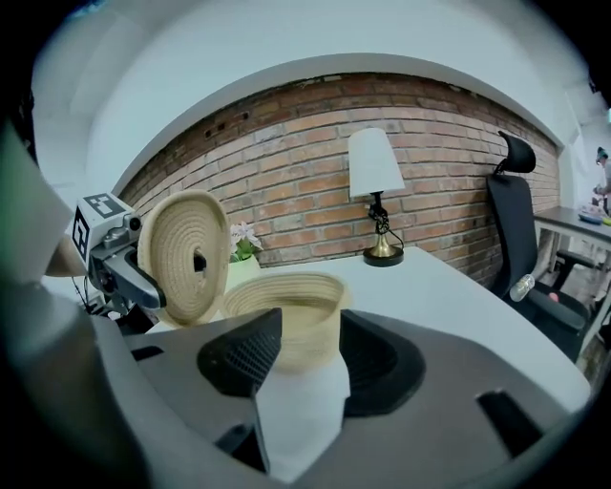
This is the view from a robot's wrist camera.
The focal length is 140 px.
> Order the spot at pixel [325, 226] and the box at [285, 314] by distance to the camera: which is closest?
Options: the box at [285, 314] | the spot at pixel [325, 226]
the box at [285, 314]
> Roughly how far is the box at [285, 314] from the spot at pixel [406, 188] in the actual scene?
Options: 0.56 m | 0.34 m
0.56 m
> Could you estimate how far the spot at pixel [305, 140] is from the camera?
Options: 0.23 m | 0.46 m
0.46 m
